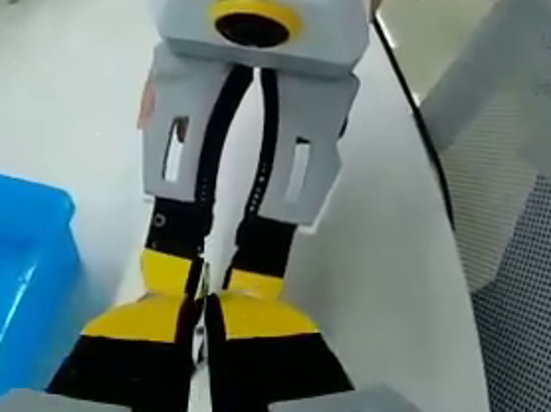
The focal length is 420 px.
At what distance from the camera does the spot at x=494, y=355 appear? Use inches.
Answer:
About 10.0in from the camera.
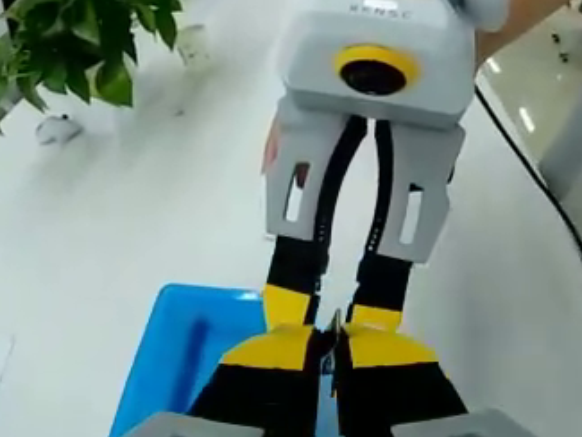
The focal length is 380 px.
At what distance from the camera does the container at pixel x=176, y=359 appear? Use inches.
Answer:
About 11.3in from the camera.
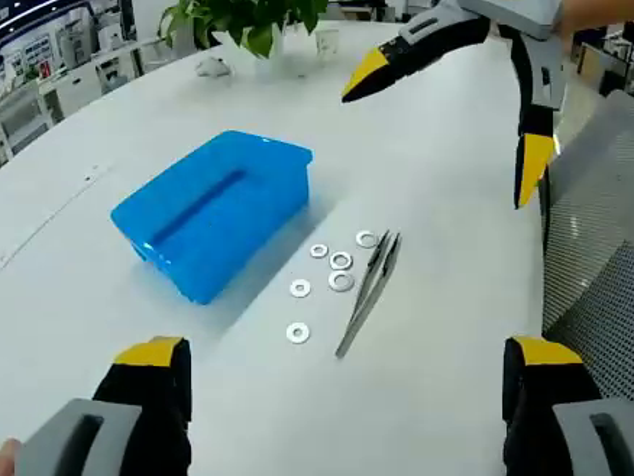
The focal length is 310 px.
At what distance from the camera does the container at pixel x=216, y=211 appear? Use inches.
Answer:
About 11.9in from the camera.
